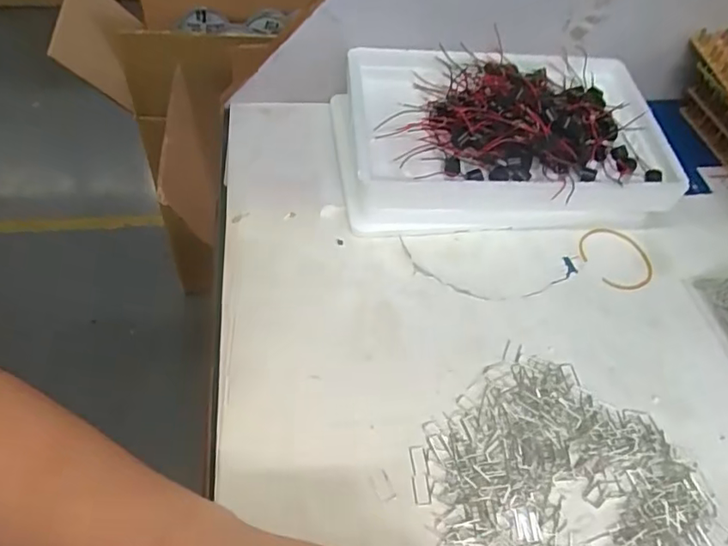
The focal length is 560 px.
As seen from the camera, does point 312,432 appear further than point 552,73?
No

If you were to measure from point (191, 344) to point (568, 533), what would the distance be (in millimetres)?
1077

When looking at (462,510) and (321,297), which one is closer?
(462,510)

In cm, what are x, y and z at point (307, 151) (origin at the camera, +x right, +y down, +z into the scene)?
(-5.3, -11.4, 53.1)

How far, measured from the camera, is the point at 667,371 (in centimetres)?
35.9

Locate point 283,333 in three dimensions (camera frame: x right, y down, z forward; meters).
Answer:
(-0.049, 0.037, 0.348)

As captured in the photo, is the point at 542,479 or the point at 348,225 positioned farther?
the point at 348,225

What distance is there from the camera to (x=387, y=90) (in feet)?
1.63

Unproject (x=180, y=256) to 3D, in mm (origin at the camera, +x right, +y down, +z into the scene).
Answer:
(-411, -38, 1266)

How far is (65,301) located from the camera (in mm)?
1225

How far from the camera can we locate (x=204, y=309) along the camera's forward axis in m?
1.26

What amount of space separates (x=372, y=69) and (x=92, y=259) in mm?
1010

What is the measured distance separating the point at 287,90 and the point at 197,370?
0.88 meters

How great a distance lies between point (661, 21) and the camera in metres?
0.50

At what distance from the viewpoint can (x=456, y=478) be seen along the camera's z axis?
303 mm

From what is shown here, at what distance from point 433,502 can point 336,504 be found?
51 millimetres

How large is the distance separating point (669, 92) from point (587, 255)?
0.841 feet

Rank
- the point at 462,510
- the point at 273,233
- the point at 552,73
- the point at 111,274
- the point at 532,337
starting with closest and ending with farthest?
the point at 462,510 < the point at 532,337 < the point at 273,233 < the point at 552,73 < the point at 111,274

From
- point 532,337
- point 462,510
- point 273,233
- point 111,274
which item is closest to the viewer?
point 462,510

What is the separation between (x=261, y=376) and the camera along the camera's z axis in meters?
0.33

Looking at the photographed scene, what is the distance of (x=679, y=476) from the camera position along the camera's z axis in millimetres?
312

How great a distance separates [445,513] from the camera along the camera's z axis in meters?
0.29

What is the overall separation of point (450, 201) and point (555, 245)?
89 mm
